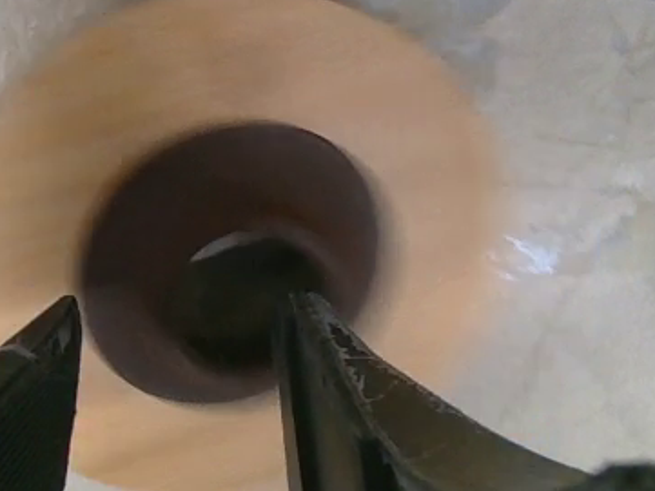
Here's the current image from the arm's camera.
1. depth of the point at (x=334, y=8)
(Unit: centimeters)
16.1 centimeters, roughly.
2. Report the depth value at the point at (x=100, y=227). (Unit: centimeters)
15.4 centimeters or so.
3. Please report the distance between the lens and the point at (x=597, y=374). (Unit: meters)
Somewhere near 0.242 meters.
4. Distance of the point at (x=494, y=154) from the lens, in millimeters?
Around 195 millimeters.
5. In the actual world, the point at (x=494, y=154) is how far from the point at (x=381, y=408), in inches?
Approximately 4.5 inches.
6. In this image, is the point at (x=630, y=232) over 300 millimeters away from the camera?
Nope.
